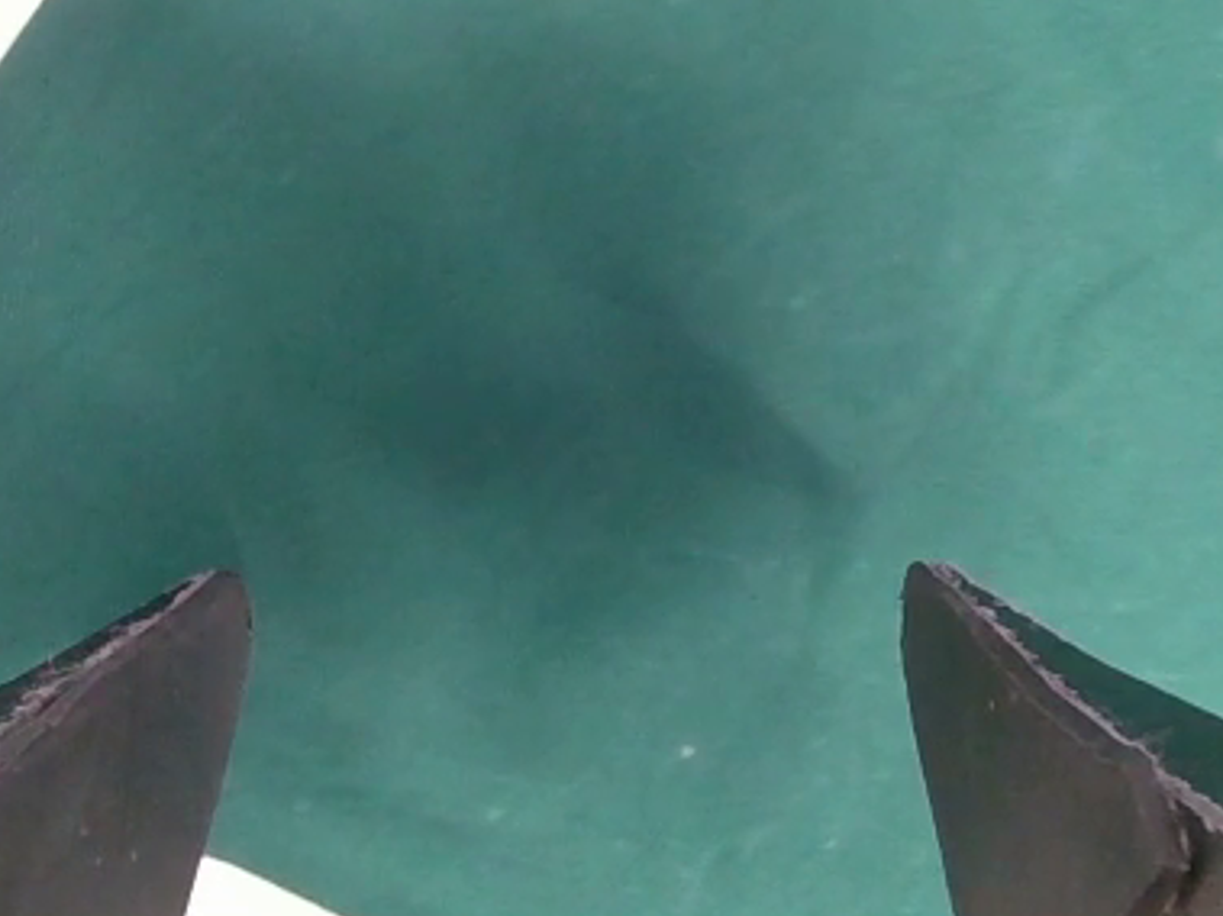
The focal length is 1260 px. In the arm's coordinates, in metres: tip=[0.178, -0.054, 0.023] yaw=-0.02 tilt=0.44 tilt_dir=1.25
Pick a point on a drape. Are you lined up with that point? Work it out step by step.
Drape: pixel (882, 179)
Spot straight below the gripper: (564, 533)
Offset right in the image ≈ 0.037 m
Offset up in the image ≈ 0.045 m
Image right, in the arm's axes = (cos(yaw), sin(yaw)) = (cos(-0.02), sin(-0.02)) = (1.000, -0.020)
Image up, in the arm's axes = (-sin(yaw), cos(yaw)) = (0.020, 1.000)
Move = offset right × image right + offset up × image up = 0.037 × (1.000, -0.020) + 0.045 × (0.020, 1.000) = (0.038, 0.044) m
Goal = tip + move = (0.178, -0.054) + (0.038, 0.044) = (0.216, -0.010) m
Distance to move = √(0.038² + 0.044²) = 0.058 m
Lined up (within 0.02 m)? 0.058 ≥ 0.02, so no
